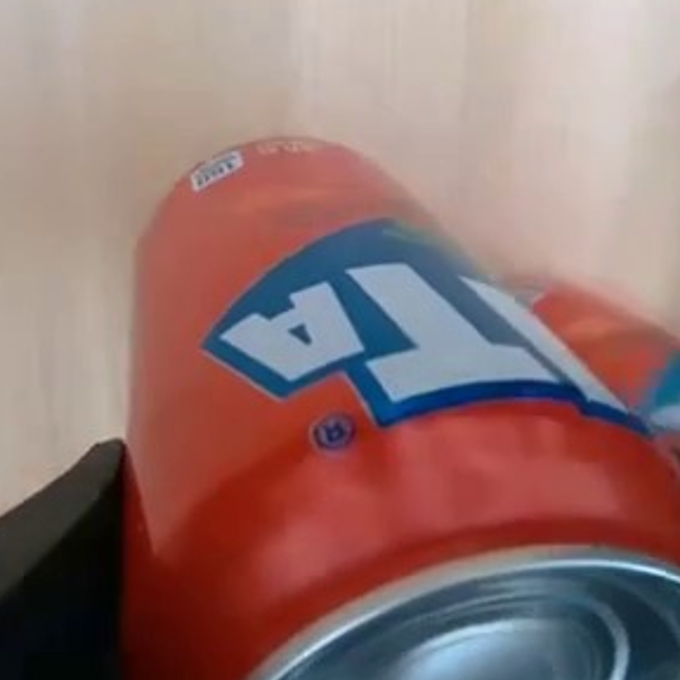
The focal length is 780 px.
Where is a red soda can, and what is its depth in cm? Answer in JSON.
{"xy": [423, 610], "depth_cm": 7.0}
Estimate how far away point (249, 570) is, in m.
0.072
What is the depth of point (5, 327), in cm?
20.3
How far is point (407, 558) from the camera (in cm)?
6.9
